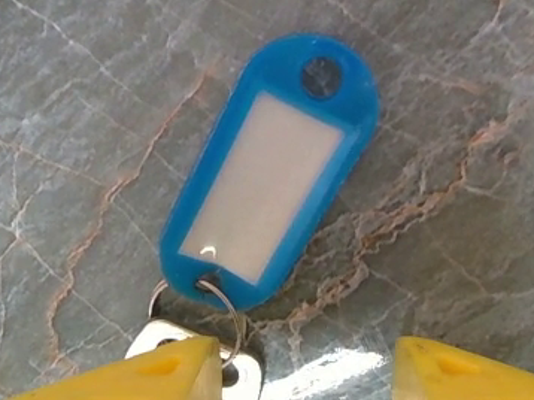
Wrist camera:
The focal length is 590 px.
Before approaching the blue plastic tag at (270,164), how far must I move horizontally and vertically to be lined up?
0.006 m to the left, 0.030 m up
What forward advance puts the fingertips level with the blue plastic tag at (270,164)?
0.011 m
